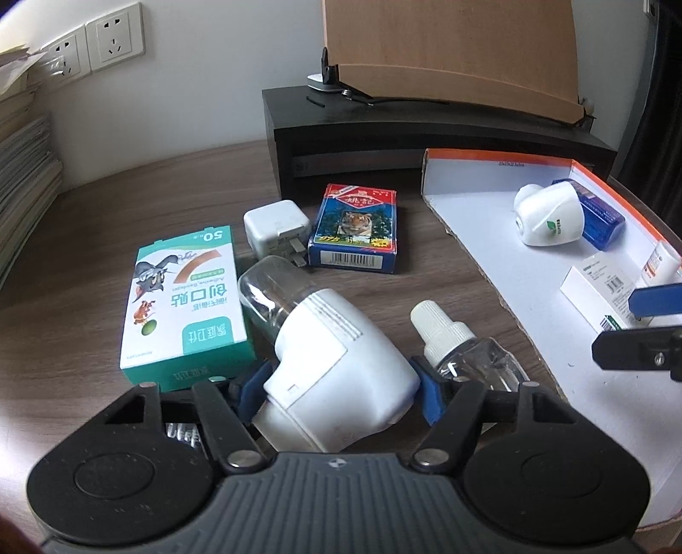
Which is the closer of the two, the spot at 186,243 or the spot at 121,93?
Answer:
That's the spot at 186,243.
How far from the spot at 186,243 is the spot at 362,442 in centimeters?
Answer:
Looks like 16.0 centimetres.
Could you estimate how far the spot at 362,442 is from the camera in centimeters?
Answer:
13.9 centimetres from the camera.
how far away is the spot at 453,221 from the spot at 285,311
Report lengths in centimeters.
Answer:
Straight line: 18.9 centimetres.
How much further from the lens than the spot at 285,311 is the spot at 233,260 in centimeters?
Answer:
4.2 centimetres behind.
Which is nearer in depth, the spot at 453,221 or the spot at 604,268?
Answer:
The spot at 604,268 is closest.
